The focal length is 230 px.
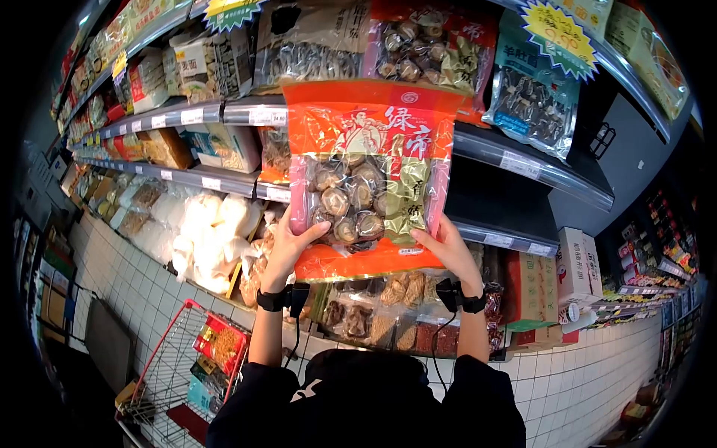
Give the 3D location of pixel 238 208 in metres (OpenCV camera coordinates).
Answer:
(-0.480, -0.048, 0.785)

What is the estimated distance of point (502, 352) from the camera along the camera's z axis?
2.038ft

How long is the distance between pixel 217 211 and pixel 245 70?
583 mm

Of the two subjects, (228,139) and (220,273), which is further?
(220,273)

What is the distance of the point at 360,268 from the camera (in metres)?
0.370

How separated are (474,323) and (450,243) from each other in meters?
0.170

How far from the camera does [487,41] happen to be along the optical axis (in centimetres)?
29.4

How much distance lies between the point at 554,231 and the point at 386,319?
0.685 m

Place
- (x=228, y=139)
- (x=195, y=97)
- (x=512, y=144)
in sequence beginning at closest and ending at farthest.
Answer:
(x=512, y=144) < (x=195, y=97) < (x=228, y=139)

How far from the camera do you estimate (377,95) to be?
0.316 m

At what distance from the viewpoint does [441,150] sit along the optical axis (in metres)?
0.339

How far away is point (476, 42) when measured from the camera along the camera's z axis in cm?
30.0

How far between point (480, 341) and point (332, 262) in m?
0.325

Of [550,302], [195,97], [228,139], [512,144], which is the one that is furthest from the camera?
[550,302]

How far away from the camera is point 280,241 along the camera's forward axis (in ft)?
1.115

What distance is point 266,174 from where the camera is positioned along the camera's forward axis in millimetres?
633

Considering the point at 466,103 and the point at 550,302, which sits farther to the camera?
the point at 550,302

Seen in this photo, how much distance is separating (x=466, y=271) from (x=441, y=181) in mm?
151

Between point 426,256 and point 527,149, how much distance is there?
286 mm

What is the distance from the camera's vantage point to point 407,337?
27.86 inches

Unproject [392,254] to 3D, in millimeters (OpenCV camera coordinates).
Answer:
(49, 57, 383)

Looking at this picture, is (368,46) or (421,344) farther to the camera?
(421,344)

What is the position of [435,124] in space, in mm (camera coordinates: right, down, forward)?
(111, -147, 320)
